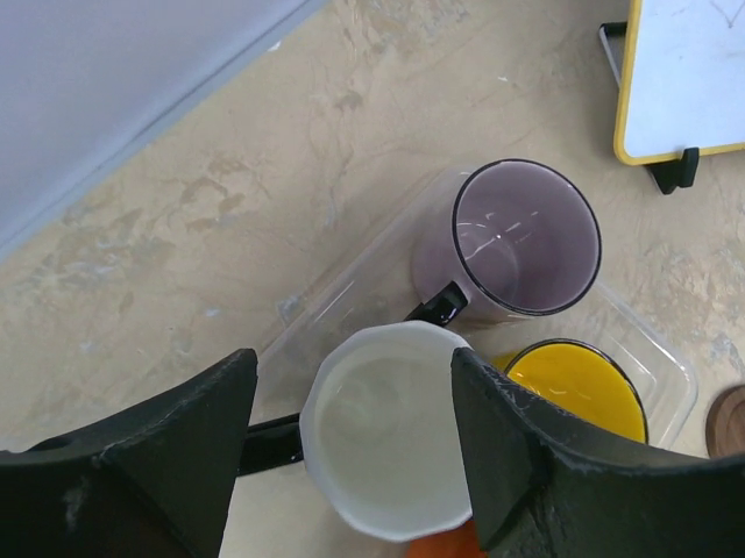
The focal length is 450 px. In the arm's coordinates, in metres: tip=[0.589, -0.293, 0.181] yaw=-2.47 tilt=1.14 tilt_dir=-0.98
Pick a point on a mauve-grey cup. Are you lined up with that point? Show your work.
Mauve-grey cup: at (516, 238)
Where the gripper would land if it went straight down: (341, 370)
Error right in the image ≈ 0.131 m
Error up in the image ≈ 0.104 m
Image right, in the arm's axes = (cos(yaw), sin(yaw)) = (cos(-2.47), sin(-2.47)) = (-0.783, -0.622)
Image up, in the arm's axes = (-sin(yaw), cos(yaw)) = (0.622, -0.783)
Move = error right × image right + error up × image up = 0.131 × (-0.783, -0.622) + 0.104 × (0.622, -0.783) = (-0.038, -0.163) m
Goal = tip + move = (0.589, -0.293) + (-0.038, -0.163) = (0.551, -0.456) m
Distance to move = √((-0.038)² + (-0.163)²) = 0.167 m
Lined up (within 0.02 m)? 0.167 ≥ 0.02, so no
